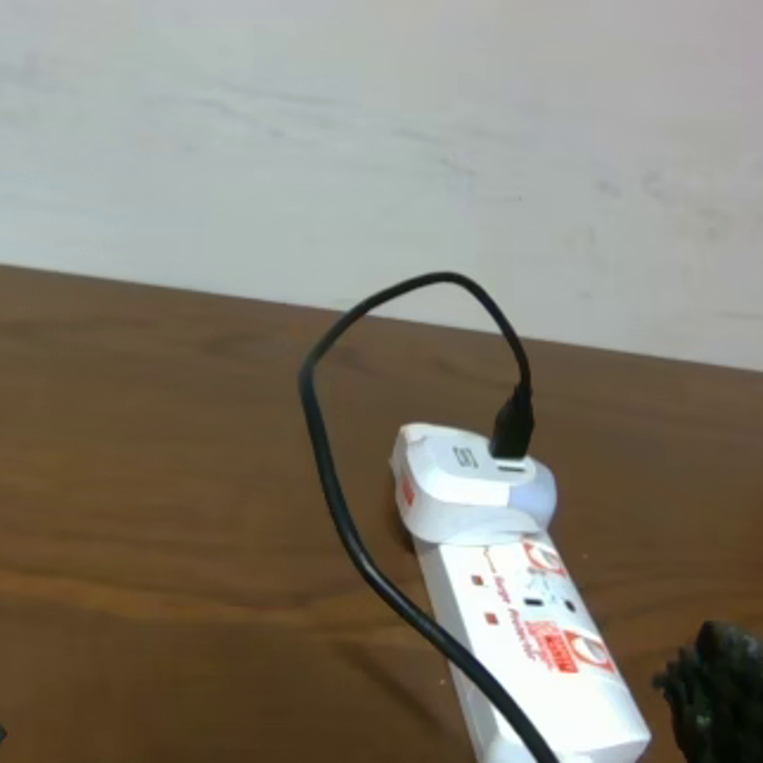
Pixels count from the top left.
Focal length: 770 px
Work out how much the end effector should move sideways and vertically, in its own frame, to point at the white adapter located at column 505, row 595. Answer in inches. right 3.7 and down 5.2
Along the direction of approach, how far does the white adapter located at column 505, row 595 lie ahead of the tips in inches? 7.7
